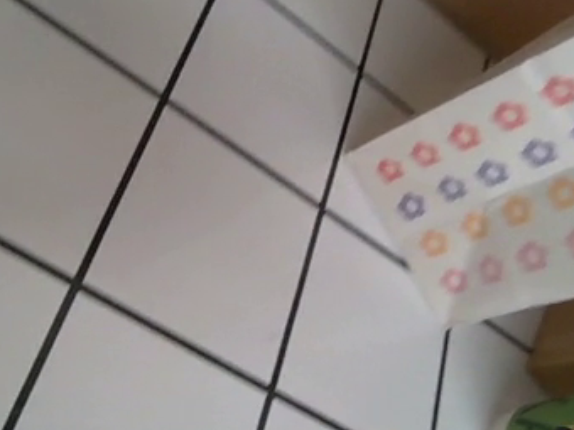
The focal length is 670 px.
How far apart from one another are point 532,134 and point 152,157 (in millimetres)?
169

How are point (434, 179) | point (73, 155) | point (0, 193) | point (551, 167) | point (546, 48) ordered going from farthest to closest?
point (434, 179), point (551, 167), point (546, 48), point (73, 155), point (0, 193)

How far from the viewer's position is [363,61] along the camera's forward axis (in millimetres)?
407

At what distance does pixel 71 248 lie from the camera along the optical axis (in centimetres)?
25.6

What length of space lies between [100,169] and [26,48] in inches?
2.37

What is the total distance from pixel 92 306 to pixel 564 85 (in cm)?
21.3

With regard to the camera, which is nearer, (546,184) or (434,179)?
(546,184)

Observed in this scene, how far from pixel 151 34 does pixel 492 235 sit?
19.4cm

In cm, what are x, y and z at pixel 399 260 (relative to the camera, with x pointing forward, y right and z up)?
(37.2, 6.0, -2.5)

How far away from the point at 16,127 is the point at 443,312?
0.242 meters

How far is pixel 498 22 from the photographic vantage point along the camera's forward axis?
511mm

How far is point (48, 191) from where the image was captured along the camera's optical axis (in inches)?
10.14

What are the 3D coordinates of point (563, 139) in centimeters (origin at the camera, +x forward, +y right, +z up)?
(30.6, 11.9, 3.3)

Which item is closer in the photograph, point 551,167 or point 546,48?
point 546,48

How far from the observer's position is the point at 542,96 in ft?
0.973

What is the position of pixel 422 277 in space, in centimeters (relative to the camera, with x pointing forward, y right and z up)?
(37.2, 7.2, -3.4)

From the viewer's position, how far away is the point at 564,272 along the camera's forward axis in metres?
0.320

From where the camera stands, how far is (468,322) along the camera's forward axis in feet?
1.200

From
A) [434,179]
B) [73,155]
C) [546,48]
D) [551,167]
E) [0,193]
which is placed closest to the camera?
[0,193]

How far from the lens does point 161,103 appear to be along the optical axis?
305 mm

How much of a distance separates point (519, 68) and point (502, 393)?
19.2cm

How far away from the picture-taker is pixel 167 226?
0.287m

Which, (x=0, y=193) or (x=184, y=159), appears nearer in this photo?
(x=0, y=193)
